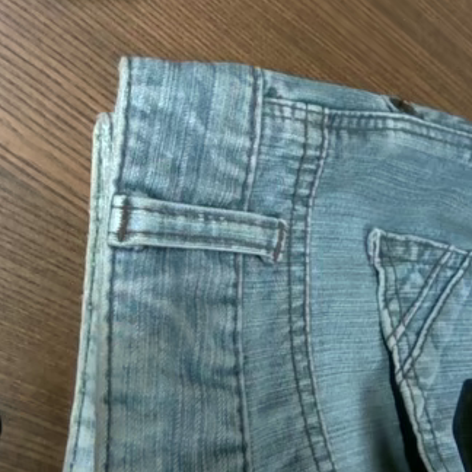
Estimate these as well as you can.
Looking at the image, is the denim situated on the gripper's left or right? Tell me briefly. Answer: For the denim, it's right.
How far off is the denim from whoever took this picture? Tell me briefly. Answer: I'd say 19.2cm.
